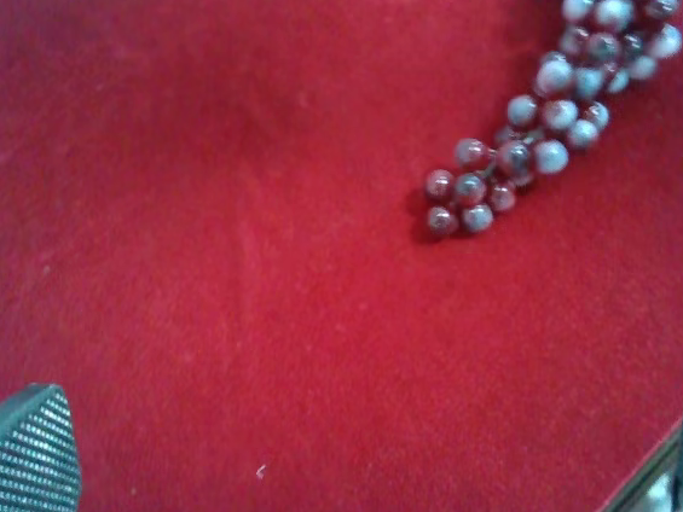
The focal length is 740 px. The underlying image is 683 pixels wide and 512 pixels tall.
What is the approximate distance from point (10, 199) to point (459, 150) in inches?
10.43

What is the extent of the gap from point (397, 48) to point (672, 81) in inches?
6.50

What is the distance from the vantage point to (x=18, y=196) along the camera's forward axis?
44.5 centimetres

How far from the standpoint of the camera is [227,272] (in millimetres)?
418

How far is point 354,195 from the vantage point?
428 millimetres

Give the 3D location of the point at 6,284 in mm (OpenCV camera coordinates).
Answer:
(-190, 16, 426)

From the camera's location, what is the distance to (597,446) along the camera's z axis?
0.371m

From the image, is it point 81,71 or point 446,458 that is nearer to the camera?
point 446,458

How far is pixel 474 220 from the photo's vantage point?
0.400m

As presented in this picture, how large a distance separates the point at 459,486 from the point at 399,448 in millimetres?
35

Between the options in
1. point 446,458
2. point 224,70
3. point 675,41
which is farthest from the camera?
point 224,70

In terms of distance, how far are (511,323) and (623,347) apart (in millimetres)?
58

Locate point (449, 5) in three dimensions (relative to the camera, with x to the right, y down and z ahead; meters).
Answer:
(0.068, -0.158, 0.467)

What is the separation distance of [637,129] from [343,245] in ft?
0.602

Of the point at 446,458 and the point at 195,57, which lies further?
the point at 195,57

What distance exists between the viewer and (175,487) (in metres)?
0.381

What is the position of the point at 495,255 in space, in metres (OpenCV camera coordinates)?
(0.085, 0.000, 0.408)

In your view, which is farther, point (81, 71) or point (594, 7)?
point (81, 71)

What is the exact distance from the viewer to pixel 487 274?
1.329 feet

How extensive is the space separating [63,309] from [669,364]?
0.328 meters

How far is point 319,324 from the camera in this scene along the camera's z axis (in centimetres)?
40.3

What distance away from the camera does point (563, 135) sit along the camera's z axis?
400 mm

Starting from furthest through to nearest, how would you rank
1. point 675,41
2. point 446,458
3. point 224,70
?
point 224,70 → point 675,41 → point 446,458
